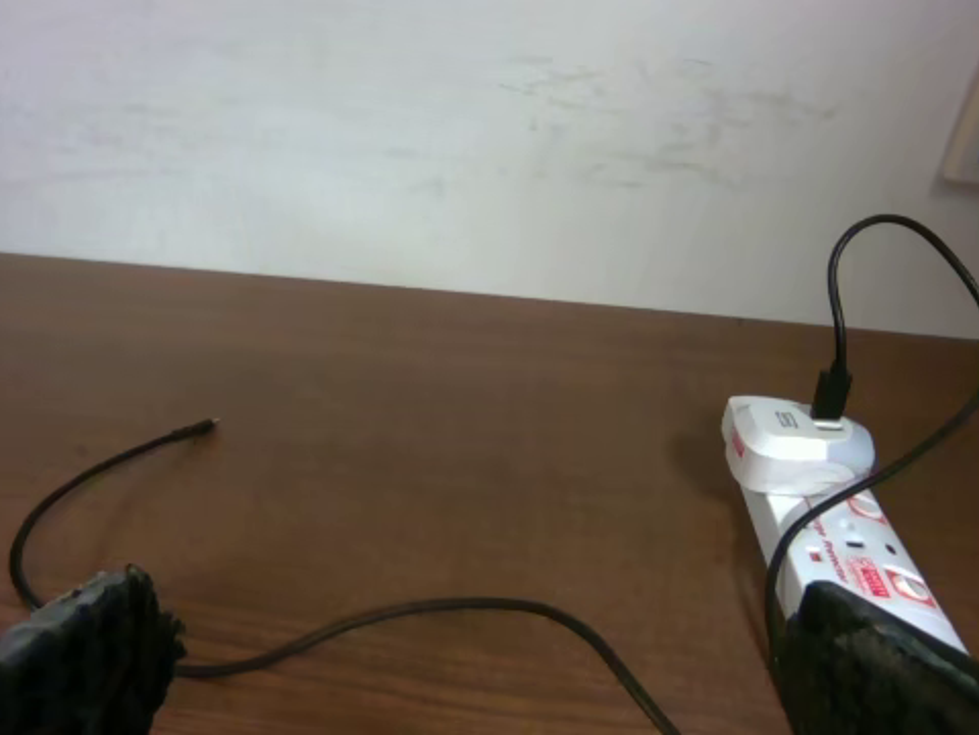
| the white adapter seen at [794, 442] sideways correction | right by 16.1 cm |
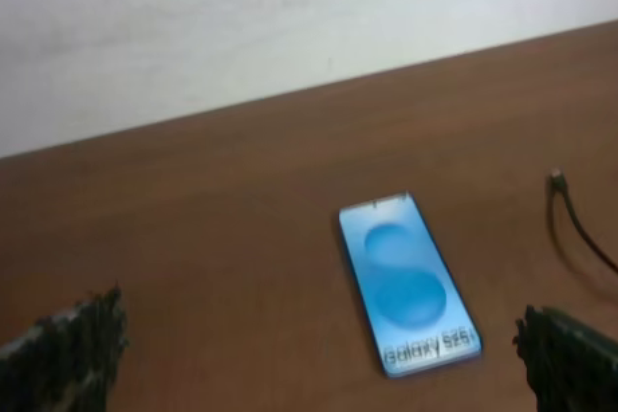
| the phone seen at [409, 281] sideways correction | right by 6.6 cm |
